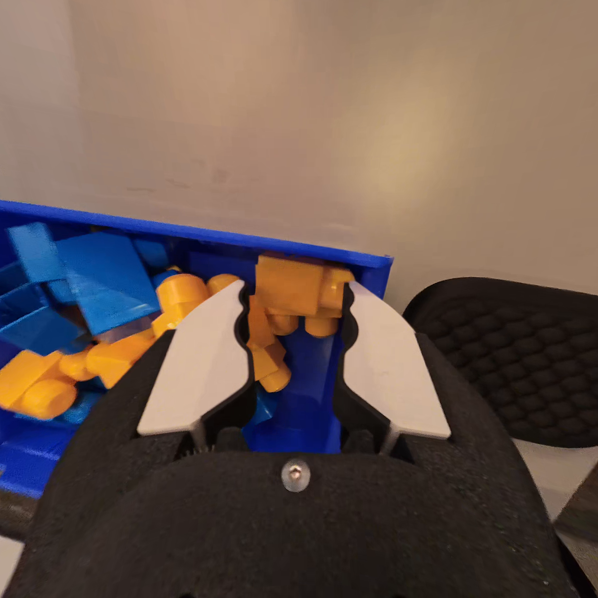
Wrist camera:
Estimate depth: the surface at <212, 369>. Tell me briefly.
Its depth is about 76 mm.
Which is nearer in depth, the surface at <2, 471> or the surface at <188, 405>? Tell me briefly.
The surface at <188, 405> is the nearer one.
distance camera the surface at <278, 213>
Tell me briefly.
The camera is 200 mm from the surface at <278, 213>.
